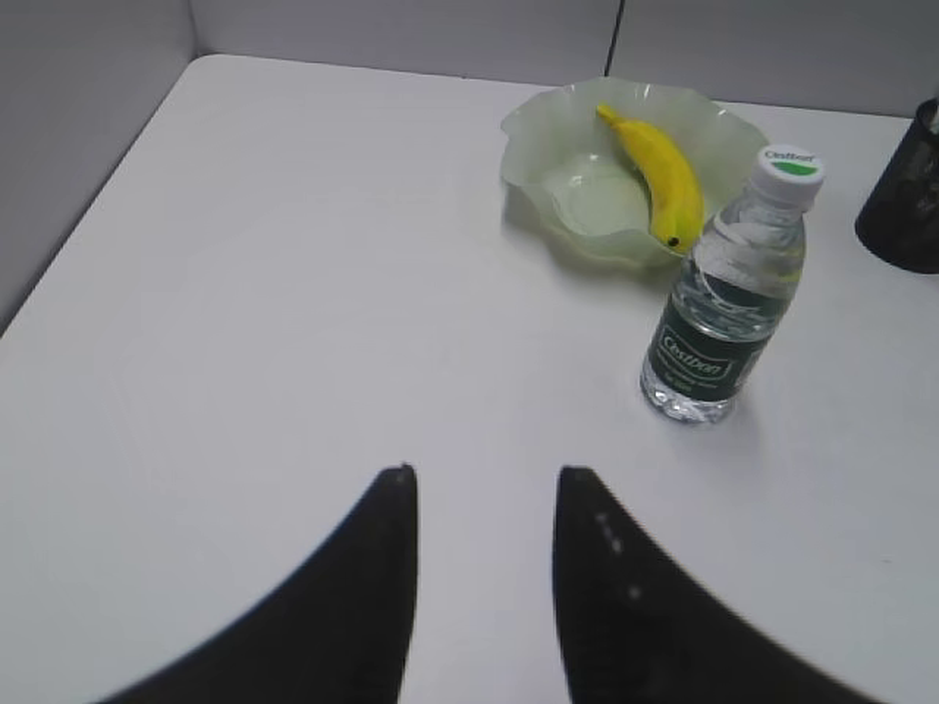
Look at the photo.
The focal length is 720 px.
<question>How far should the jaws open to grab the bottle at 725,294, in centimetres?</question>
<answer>5.7 centimetres.</answer>
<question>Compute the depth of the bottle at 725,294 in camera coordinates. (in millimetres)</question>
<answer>364 millimetres.</answer>
